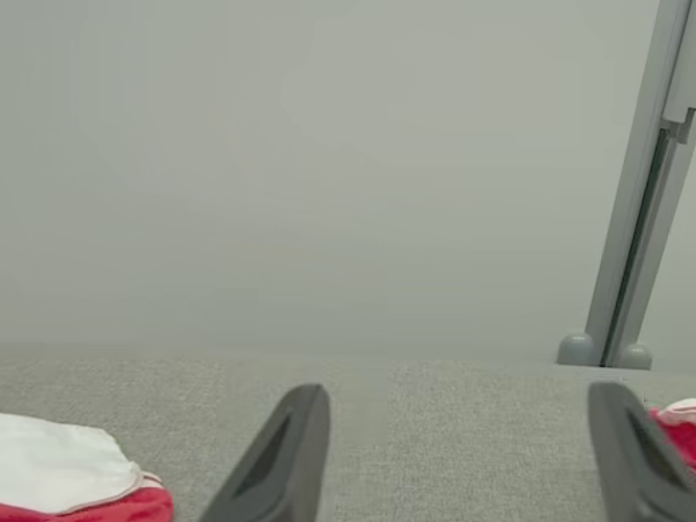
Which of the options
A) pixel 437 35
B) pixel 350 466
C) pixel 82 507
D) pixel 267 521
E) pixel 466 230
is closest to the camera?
pixel 267 521

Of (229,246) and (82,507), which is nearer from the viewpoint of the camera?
(82,507)

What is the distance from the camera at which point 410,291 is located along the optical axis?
2.452 feet

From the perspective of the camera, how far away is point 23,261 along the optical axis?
0.783 meters

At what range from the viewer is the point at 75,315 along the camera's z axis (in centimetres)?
80.3

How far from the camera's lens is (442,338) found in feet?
2.505

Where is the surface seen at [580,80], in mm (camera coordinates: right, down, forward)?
(228, -178, 645)

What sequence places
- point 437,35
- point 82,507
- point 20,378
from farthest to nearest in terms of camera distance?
point 437,35 > point 20,378 > point 82,507

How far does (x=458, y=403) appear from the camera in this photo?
37.4cm

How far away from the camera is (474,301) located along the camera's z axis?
744mm

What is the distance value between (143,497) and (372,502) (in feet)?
0.305

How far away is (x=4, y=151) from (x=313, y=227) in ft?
1.011

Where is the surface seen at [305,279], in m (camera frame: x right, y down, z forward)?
(-0.045, 0.022, 0.756)

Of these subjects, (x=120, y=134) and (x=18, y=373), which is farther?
(x=120, y=134)

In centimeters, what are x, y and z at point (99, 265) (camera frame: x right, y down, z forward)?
(-26.2, 0.8, 77.5)

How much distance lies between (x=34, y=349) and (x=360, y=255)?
362 mm

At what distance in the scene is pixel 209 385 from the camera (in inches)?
15.49

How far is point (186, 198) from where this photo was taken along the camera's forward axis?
2.418ft

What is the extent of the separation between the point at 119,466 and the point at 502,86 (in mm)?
513

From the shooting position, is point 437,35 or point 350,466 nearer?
point 350,466

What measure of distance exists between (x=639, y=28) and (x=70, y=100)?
55.0 centimetres

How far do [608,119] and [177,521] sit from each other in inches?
22.21

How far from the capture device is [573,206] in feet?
2.268
